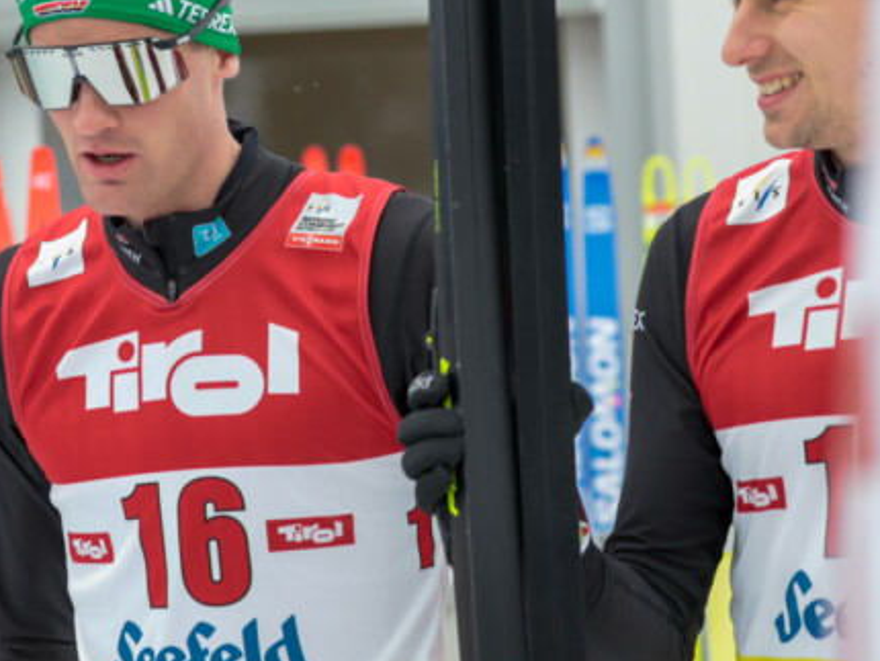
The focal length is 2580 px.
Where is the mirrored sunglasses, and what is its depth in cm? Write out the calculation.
Pixel: (105, 68)
Endpoints: (17, 80), (228, 5)
Size in the image = √((228 - 17)² + (80 - 5)²) = 224 px
Actual size ≈ 16.0 cm
Distance from the camera = focal length × actual size / size in the image = 2580 × 16.0 / 224 = 184.3 cm
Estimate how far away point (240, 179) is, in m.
1.896
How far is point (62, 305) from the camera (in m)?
1.904
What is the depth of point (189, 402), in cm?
184.5
